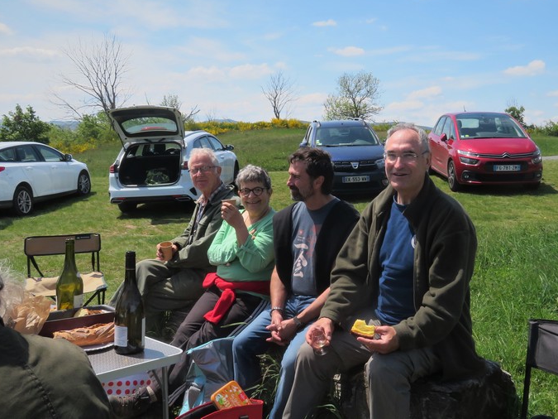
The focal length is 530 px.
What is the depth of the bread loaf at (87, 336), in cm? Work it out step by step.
Opposite edges: (53, 337), (114, 330)
Physical span ≈ 29.3 cm
Span in the image = sqrt((114 - 53)^2 + (337 - 330)^2) = 61 px
Distance from the camera = focal length * physical span / span in the image = 530 * 29.3 / 61 = 254.6 cm
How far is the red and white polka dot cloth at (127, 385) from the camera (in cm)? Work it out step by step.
Opposite edges: (105, 390), (152, 379)
Physical span ≈ 30.9 cm
Span in the image = sqrt((152 - 105)^2 + (390 - 379)^2) = 48 px
Distance from the camera = focal length * physical span / span in the image = 530 * 30.9 / 48 = 341.2 cm
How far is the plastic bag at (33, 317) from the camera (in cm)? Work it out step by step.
Opposite edges: (11, 315), (49, 315)
Physical span ≈ 17.4 cm
Span in the image = 49 - 11 = 38 px
Distance from the camera = focal length * physical span / span in the image = 530 * 17.4 / 38 = 242.7 cm
